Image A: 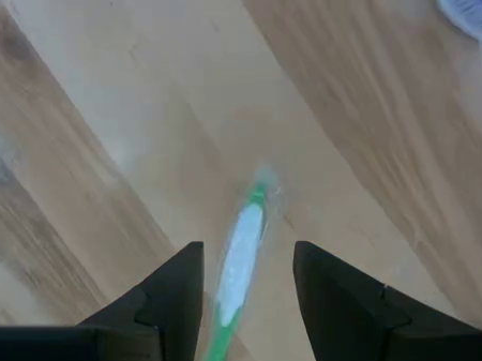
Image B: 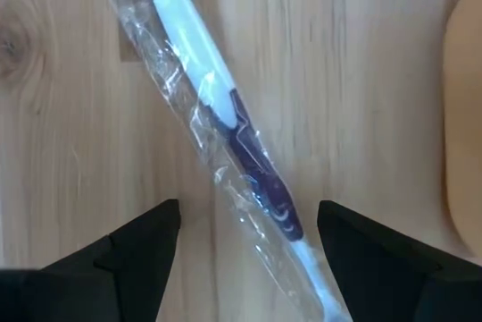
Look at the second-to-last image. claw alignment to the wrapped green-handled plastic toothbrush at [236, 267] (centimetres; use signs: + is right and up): 0, -3
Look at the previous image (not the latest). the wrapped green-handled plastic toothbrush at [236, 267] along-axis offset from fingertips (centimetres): 5
